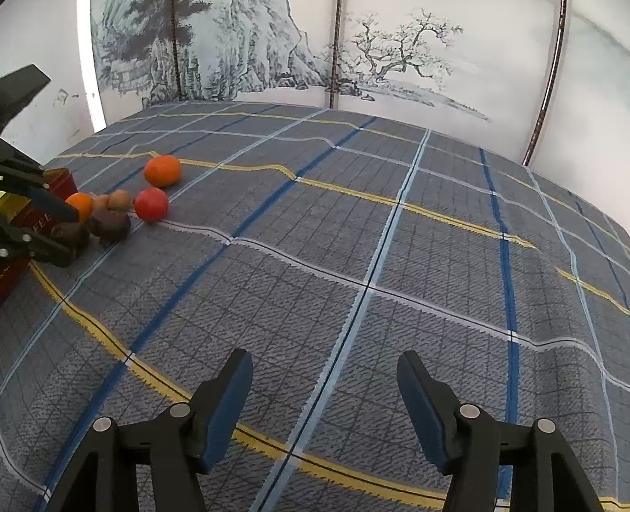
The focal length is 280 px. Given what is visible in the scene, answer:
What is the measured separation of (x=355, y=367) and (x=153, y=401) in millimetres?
106

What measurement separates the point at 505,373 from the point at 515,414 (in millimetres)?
26

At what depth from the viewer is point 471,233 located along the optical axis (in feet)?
0.742

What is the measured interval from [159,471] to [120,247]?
0.669 feet

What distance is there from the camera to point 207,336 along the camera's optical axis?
142 mm

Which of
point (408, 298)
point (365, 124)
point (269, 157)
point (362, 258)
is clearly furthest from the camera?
point (365, 124)

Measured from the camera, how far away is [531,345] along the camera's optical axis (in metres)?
0.138

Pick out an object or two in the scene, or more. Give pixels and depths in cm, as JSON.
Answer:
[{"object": "cloth", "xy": [414, 268], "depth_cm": 18.8}, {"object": "fruits", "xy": [152, 205], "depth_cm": 20.8}]

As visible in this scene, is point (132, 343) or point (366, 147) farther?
point (366, 147)

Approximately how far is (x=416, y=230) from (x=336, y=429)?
16.8 cm

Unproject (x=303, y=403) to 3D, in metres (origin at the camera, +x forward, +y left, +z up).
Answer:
(0.118, 0.006, -0.068)

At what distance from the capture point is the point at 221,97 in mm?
709

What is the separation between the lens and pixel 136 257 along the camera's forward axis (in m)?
0.186

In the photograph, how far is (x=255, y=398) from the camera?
4.67 inches

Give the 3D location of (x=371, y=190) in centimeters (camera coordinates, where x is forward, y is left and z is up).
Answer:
(26.7, -5.4, 6.4)

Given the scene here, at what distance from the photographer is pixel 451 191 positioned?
0.926ft

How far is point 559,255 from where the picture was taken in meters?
0.215

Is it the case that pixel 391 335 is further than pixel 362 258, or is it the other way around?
pixel 362 258
